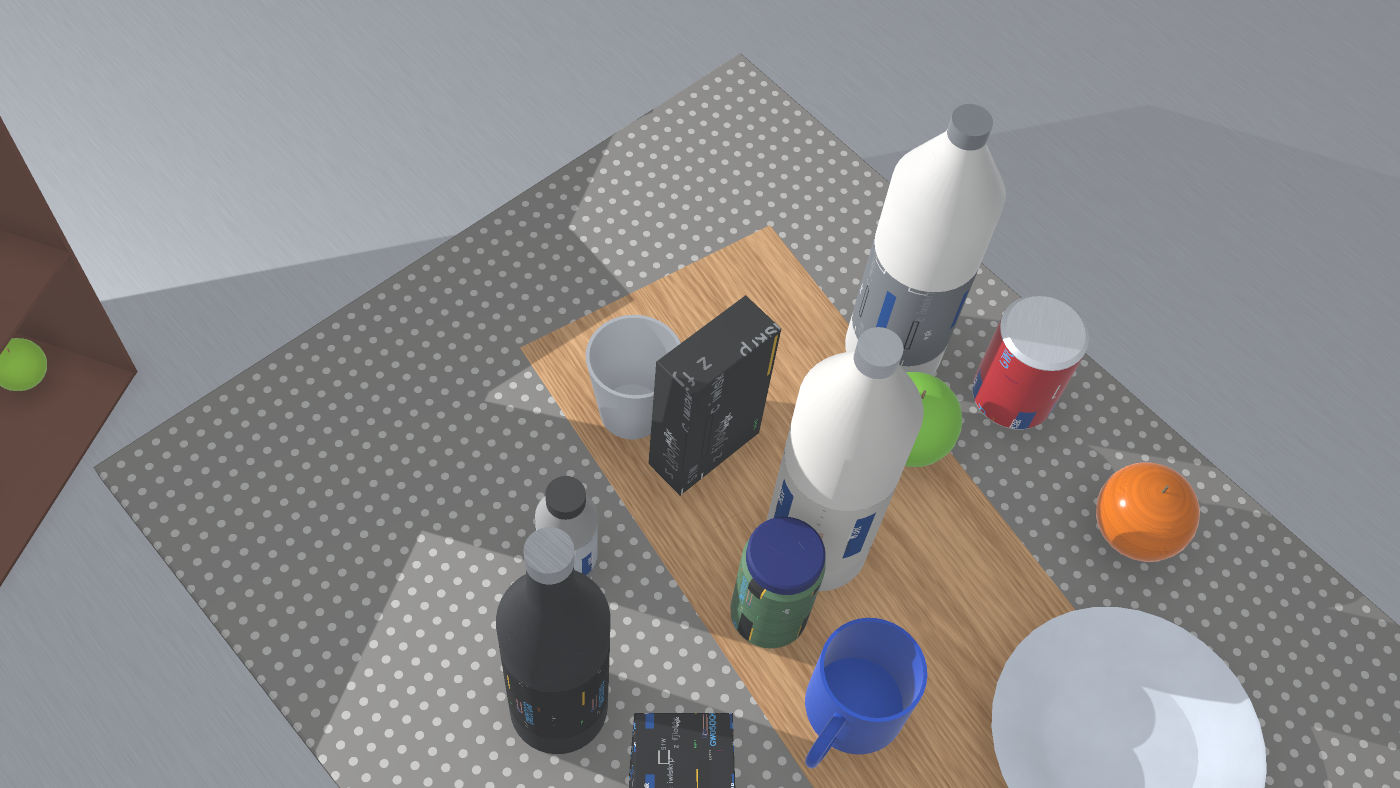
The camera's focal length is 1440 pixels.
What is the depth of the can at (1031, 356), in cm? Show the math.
Physical size ≈ 12.3 cm
Endpoints: (998, 424), (1060, 300)
Size in the image = √((1060 − 998)² + (424 − 300)²) = 139 px
Distance = focal length × physical size ÷ size in the image = 1440 × 12.3 ÷ 139 = 127.4 cm
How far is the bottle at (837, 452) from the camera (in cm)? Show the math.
Physical size ≈ 8.4 cm
Endpoints: (789, 433), (899, 478)
Size in the image = √((899 − 789)² + (478 − 433)²) = 119 px
Distance = focal length × physical size ÷ size in the image = 1440 × 8.4 ÷ 119 = 101.6 cm
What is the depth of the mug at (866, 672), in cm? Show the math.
Physical size ≈ 10.2 cm
Endpoints: (866, 618), (866, 753)
Size in the image = 753 − 618 = 135 px
Distance = focal length × physical size ÷ size in the image = 1440 × 10.2 ÷ 135 = 108.8 cm
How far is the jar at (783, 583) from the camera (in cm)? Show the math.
Physical size ≈ 6.0 cm
Endpoints: (738, 572), (817, 592)
Size in the image = √((817 − 738)² + (592 − 572)²) = 81 px
Distance = focal length × physical size ÷ size in the image = 1440 × 6.0 ÷ 81 = 106.7 cm
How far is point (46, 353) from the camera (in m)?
2.182
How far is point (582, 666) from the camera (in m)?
0.940
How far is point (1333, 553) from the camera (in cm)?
216.4
